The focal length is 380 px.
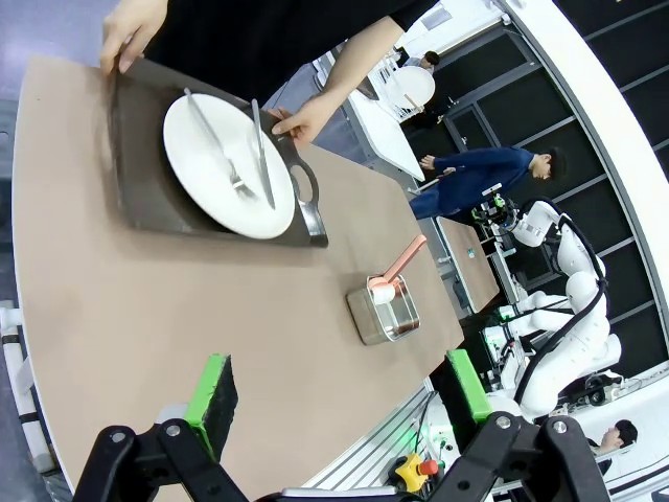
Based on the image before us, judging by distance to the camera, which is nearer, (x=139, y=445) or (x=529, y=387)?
(x=139, y=445)

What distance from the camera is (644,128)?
298.2cm

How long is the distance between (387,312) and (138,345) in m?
0.552

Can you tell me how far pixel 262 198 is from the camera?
56.7 cm

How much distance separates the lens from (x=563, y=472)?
0.240ft

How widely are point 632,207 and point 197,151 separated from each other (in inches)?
173.10

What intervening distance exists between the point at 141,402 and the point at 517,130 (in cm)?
466.2

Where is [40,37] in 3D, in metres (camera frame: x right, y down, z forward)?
(-1.320, -0.990, 1.116)

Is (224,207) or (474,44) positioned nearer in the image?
(224,207)

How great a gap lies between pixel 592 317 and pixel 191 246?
3.268 feet

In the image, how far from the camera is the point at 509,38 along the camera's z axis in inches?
149.70

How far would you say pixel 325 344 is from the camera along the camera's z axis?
1.902 ft

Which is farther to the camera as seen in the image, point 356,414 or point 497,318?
point 497,318

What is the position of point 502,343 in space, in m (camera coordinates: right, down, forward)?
(0.999, 0.511, 2.059)

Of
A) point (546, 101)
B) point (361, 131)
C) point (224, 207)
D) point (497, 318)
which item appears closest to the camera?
point (224, 207)

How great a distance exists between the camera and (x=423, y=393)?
43.70 inches

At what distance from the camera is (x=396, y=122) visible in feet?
6.051

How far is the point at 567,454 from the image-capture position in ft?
0.252

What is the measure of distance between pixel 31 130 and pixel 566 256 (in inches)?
51.50

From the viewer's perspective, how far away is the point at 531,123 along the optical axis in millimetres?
3869

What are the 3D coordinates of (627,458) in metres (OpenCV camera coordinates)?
(2.750, 1.881, 2.393)

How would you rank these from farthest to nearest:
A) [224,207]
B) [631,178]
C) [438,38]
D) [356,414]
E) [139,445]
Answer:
1. [438,38]
2. [631,178]
3. [356,414]
4. [224,207]
5. [139,445]

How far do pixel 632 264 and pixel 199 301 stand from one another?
4557mm
